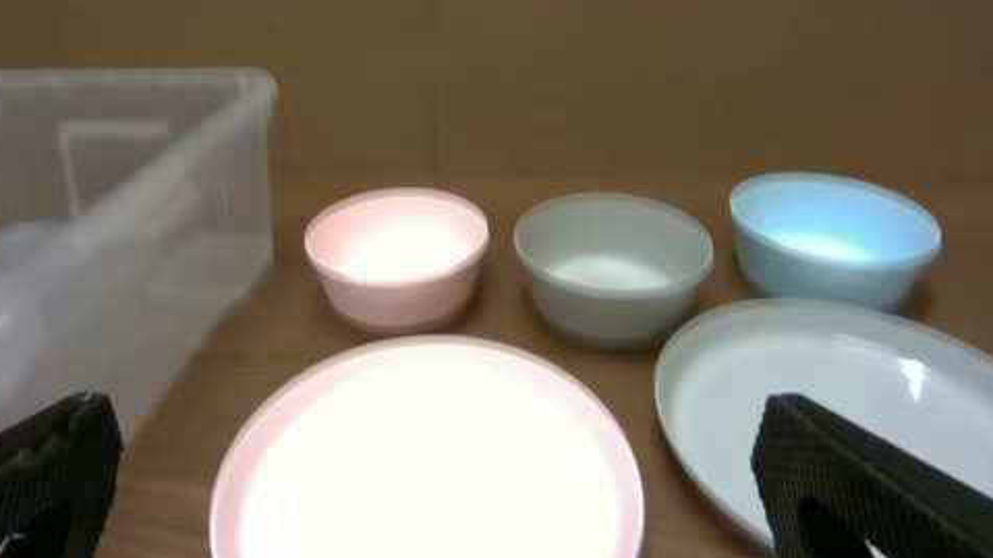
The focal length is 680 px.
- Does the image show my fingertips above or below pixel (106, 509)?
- Above
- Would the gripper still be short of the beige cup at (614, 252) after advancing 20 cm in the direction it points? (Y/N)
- Y
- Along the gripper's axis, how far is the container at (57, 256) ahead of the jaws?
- 15.7 cm
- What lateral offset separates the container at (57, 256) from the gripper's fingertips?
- Left 14.8 cm
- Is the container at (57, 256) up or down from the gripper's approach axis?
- Down
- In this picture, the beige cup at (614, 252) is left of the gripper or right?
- Right
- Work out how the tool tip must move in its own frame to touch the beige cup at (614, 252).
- Right 13.0 cm, down 16.7 cm, forward 34.2 cm
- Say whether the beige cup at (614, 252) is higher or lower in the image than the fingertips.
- Higher
